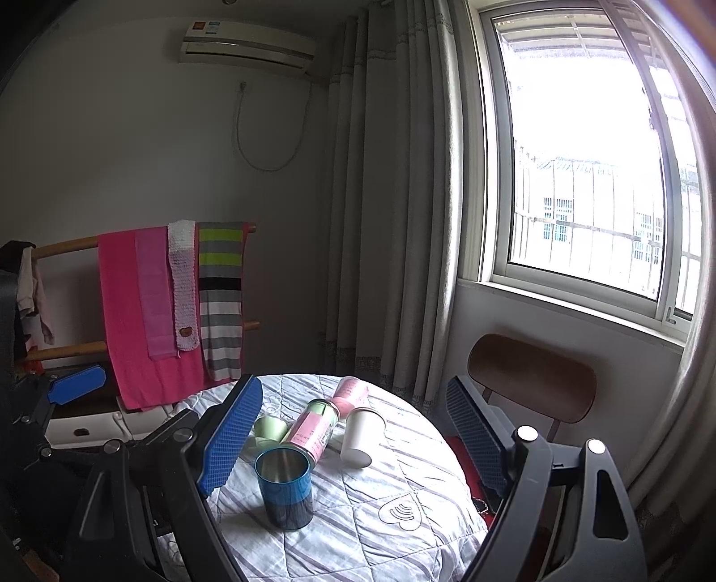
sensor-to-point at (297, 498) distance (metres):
0.25
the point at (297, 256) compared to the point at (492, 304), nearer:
point at (492, 304)
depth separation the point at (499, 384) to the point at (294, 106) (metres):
0.68
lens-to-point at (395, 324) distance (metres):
1.10
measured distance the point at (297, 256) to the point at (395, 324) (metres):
0.83
